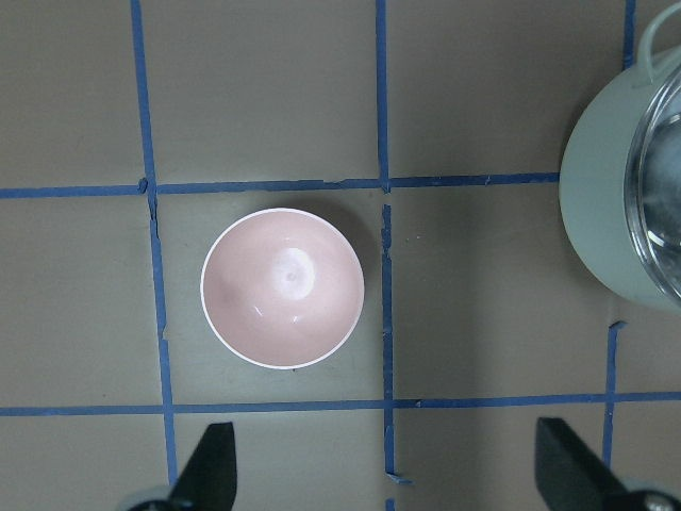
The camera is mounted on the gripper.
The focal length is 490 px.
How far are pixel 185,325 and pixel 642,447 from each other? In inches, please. Roughly 20.3 inches.
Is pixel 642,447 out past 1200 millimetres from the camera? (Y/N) N.
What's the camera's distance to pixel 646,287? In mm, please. Roughly 399 millimetres.
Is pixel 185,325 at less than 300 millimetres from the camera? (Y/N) N.
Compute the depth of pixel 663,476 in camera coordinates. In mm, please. Roughly 544 millimetres.
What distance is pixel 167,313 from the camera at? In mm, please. Roughly 524 millimetres.
